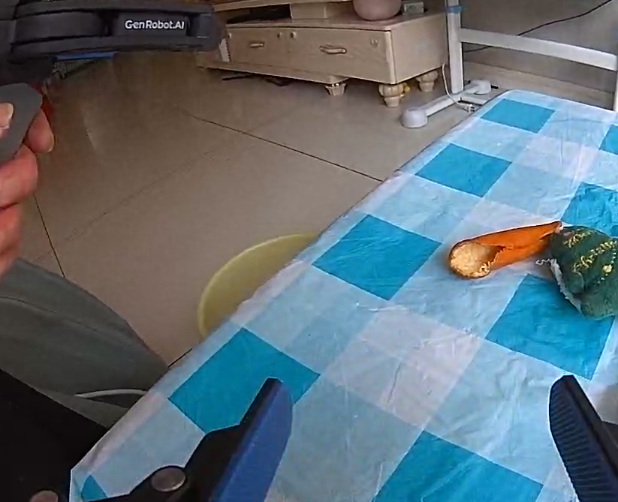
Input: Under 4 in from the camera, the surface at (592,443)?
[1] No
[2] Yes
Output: 2
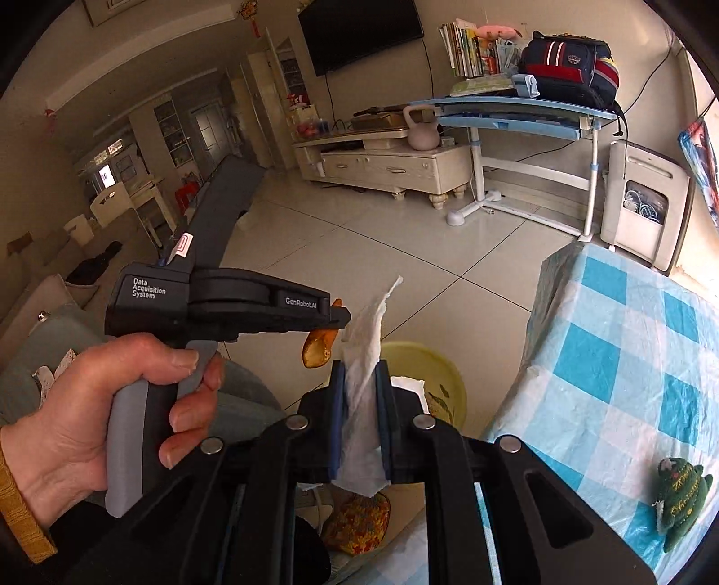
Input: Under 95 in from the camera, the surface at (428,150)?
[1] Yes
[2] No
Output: 1
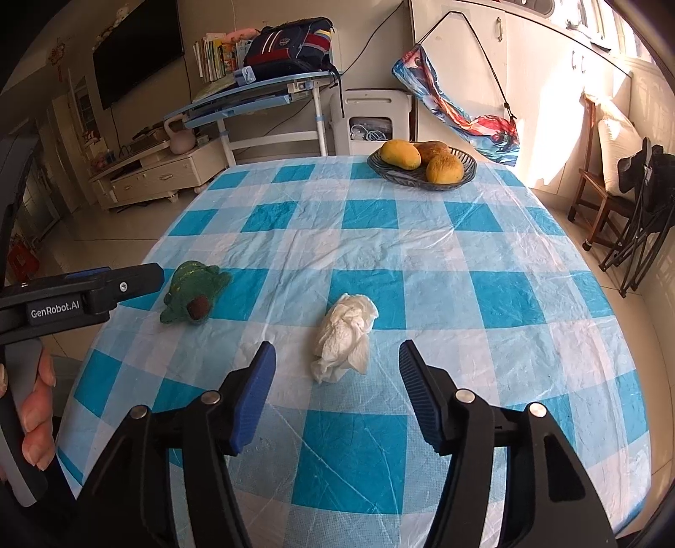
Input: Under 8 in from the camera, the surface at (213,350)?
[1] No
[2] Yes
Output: 2
